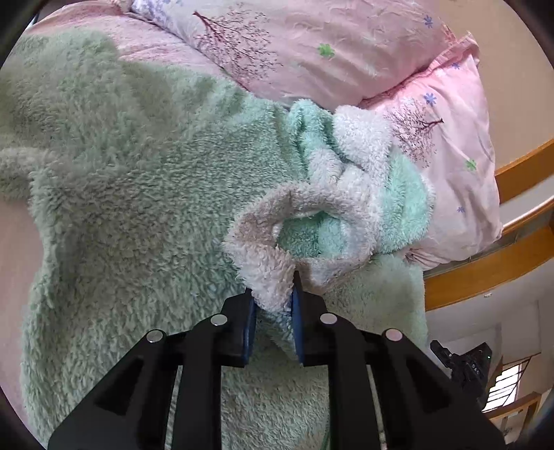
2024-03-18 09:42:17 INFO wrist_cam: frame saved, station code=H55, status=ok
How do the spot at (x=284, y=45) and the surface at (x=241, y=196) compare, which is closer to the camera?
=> surface at (x=241, y=196)
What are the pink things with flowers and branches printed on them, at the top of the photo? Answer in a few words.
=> Pillows
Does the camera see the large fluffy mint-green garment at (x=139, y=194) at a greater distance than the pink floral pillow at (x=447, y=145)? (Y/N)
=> N.
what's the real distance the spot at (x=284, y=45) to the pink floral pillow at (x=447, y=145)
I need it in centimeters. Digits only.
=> 29.8
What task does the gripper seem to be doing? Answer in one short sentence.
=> It seems to be picking up or arranging a fluffy garment on a bed.
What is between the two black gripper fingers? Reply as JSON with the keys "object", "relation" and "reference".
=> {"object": "pale fluffy fabric", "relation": "between", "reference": "black gripper fingers"}
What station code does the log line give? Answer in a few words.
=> H55
